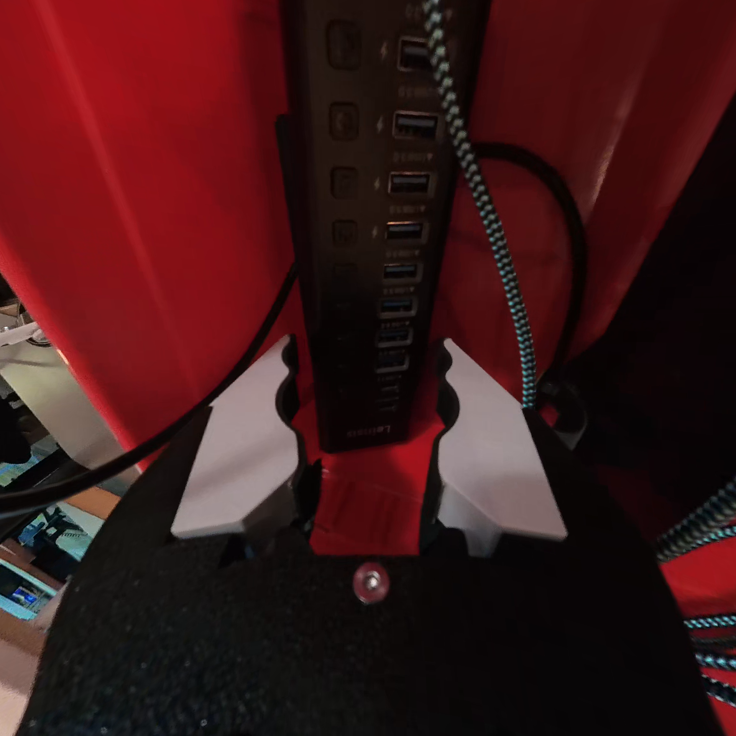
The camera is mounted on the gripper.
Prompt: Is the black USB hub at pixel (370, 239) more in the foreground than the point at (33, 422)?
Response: Yes.

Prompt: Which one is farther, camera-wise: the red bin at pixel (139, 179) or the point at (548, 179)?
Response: The point at (548, 179).

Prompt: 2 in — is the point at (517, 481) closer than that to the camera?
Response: No.

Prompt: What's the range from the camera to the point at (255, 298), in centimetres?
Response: Around 12.2 cm.

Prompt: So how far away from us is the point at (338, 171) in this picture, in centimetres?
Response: Around 9.1 cm.

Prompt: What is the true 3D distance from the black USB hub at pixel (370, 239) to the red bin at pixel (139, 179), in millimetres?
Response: Around 64 mm.

